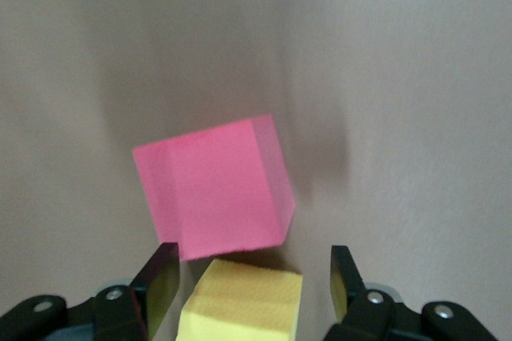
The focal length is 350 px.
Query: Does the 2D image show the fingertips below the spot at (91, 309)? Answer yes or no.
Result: No.
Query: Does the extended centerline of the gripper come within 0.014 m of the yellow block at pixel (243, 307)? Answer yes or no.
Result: No
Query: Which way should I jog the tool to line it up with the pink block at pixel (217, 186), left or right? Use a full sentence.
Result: To grasp the pink block at pixel (217, 186), the jaws have to slide left.
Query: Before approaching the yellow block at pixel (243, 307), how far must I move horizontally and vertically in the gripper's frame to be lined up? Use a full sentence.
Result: It's 0.007 m left and 0.024 m down in the gripper's frame.
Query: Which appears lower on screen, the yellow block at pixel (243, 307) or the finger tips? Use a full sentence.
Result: The yellow block at pixel (243, 307) is lower in the picture.
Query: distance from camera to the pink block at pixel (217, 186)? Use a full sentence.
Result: The pink block at pixel (217, 186) is at a depth of 0.160 m.
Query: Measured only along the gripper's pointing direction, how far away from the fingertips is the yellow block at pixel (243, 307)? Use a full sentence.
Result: For the fingertips to be even with the yellow block at pixel (243, 307), the arm must advance 0.008 m.
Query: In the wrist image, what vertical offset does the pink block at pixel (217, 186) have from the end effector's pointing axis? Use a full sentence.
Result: In the eye-in-hand camera, the up/down gap between the gripper's aim and the pink block at pixel (217, 186) is 0.041 m up.
